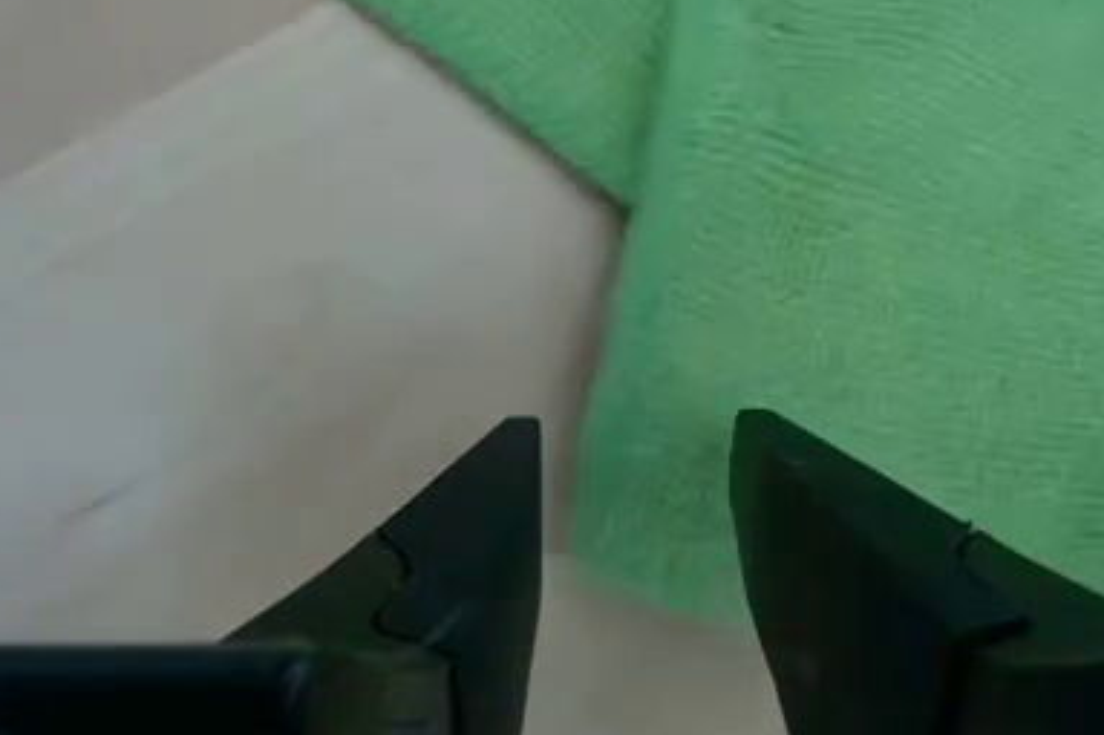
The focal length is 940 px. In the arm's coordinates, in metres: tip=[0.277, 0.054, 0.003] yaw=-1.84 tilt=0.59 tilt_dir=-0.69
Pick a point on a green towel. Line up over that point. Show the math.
Green towel: at (944, 27)
Going straight down, the gripper lands at: (596, 461)
Offset right in the image ≈ 0.056 m
Offset up in the image ≈ 0.065 m
Image right, in the arm's axes = (cos(yaw), sin(yaw)) = (cos(-1.84), sin(-1.84)) = (-0.266, -0.964)
Image up, in the arm's axes = (-sin(yaw), cos(yaw)) = (0.964, -0.266)
Move = offset right × image right + offset up × image up = 0.056 × (-0.266, -0.964) + 0.065 × (0.964, -0.266) = (0.048, -0.071) m
Target = tip + move = (0.277, 0.054) + (0.048, -0.071) = (0.325, -0.017) m
Length of the move = √(0.048² + (-0.071)²) = 0.086 m
Lined up already (within 0.02 m)? 0.086 ≥ 0.02, so no
